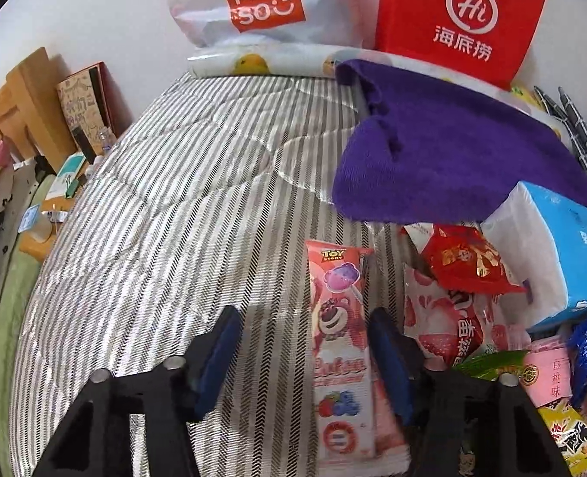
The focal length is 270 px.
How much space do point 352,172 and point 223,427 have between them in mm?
153

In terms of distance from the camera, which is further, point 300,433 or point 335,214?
point 335,214

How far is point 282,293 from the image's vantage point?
0.138 metres

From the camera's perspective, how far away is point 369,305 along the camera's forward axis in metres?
0.134

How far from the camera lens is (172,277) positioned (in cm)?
14.1

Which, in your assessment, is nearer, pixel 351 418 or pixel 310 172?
pixel 351 418

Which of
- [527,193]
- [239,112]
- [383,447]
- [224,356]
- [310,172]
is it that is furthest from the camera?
[239,112]

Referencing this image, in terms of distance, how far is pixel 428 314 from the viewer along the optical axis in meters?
0.112

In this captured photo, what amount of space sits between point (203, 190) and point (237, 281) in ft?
0.253

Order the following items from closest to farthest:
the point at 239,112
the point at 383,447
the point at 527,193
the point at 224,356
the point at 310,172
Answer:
the point at 383,447 → the point at 224,356 → the point at 527,193 → the point at 310,172 → the point at 239,112

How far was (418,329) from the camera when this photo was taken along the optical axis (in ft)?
0.366

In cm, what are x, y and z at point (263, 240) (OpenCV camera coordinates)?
(-1.8, 0.1, 15.6)

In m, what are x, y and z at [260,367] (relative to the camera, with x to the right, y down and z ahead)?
(-0.016, 0.061, 0.115)

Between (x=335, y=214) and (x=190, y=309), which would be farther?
(x=335, y=214)

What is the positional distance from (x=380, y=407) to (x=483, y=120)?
0.355m

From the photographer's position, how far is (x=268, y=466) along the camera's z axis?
8.7 centimetres

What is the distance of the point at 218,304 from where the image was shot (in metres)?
0.133

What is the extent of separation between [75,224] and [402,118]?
0.318m

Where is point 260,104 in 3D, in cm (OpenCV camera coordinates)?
(-3.5, -13.8, 24.8)

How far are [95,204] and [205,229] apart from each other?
111mm

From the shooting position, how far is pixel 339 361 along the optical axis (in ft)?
0.304

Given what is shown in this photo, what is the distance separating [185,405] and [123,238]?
13.6 centimetres

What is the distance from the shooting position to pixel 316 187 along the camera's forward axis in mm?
181
